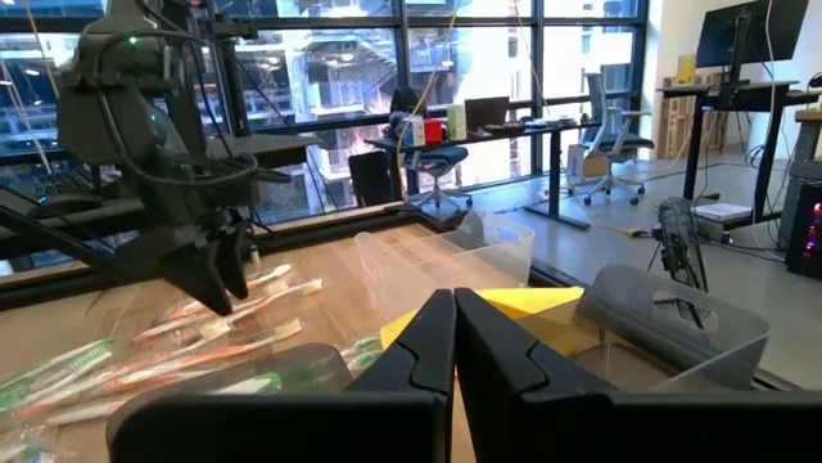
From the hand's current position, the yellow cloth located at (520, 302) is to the right.
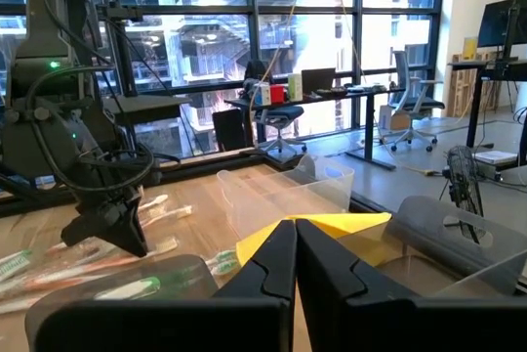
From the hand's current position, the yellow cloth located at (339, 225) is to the right.
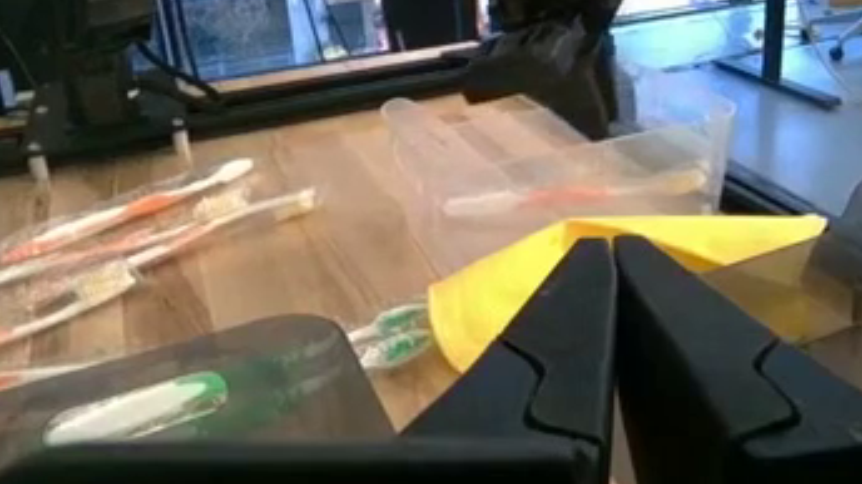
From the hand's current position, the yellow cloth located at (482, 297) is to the left.
